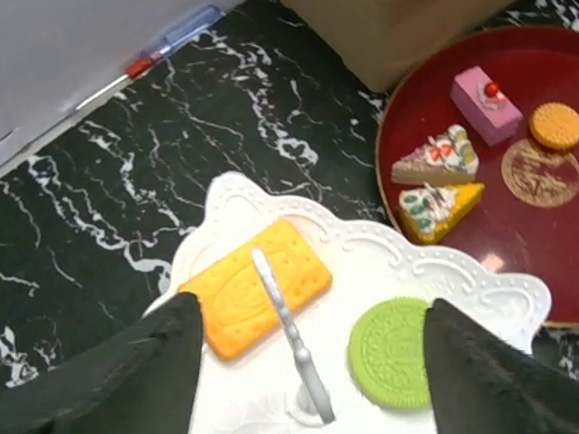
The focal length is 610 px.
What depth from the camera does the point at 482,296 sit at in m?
0.24

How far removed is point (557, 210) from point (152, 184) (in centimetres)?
36.9

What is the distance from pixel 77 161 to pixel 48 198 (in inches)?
1.76

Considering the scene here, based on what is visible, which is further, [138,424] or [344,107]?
[344,107]

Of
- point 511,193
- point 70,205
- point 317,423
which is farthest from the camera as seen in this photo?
point 70,205

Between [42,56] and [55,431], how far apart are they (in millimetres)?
577

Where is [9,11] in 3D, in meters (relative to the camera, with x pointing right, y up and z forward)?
(-0.238, 0.175, 0.531)

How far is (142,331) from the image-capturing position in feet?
0.38

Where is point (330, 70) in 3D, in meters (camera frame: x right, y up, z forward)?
(0.042, 0.147, 0.614)

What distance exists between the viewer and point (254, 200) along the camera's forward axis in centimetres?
26.1

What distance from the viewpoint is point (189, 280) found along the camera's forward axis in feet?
0.81

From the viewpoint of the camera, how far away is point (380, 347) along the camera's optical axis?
0.756 feet

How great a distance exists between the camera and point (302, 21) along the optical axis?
2.118 feet

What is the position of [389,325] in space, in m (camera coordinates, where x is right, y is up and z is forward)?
(0.039, -0.042, 0.234)

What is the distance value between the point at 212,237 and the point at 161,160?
34.5 cm

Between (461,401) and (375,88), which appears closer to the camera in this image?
(461,401)

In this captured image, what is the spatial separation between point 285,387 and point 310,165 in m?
0.35

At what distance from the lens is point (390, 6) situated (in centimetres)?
47.2

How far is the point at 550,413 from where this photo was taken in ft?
0.24

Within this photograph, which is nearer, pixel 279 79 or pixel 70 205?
pixel 70 205

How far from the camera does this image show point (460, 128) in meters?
0.52

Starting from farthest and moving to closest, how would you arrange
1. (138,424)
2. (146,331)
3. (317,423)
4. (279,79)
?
(279,79) > (317,423) > (146,331) > (138,424)

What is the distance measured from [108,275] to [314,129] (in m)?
0.23
